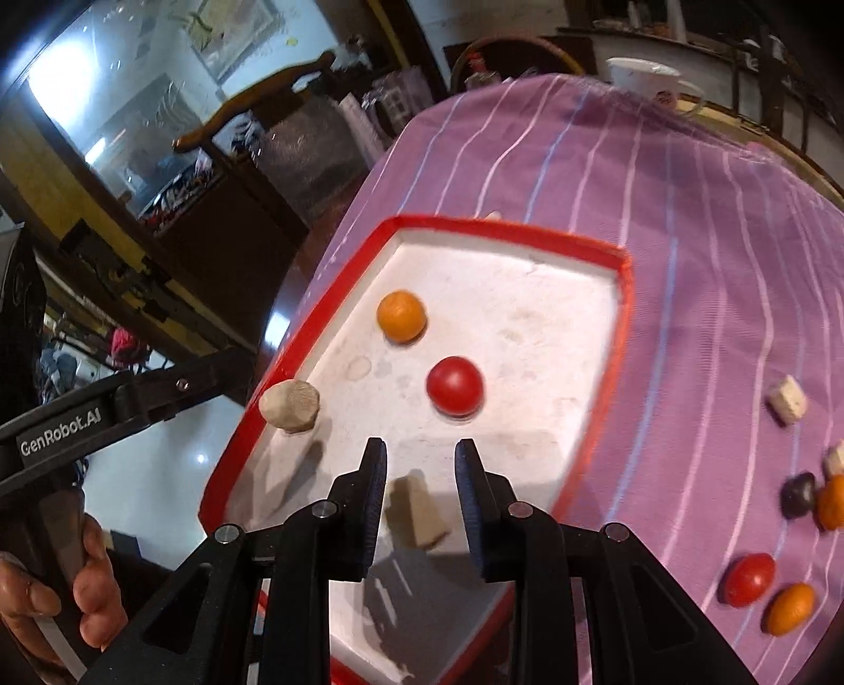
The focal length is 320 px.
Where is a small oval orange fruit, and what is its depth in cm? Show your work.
Position in the image: (402, 320)
Edges: (387, 294), (415, 337)
Size in the image = sqrt((415 - 387)^2 + (337 - 294)^2) = 51 px
Real size: about 3.4 cm
Depth = focal length * real size / size in the image = 320 * 3.4 / 51 = 21.3 cm
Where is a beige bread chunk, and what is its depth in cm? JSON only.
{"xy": [288, 405], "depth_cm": 20.4}
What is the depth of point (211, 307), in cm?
98.7
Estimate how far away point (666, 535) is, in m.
0.110
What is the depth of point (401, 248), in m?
0.279
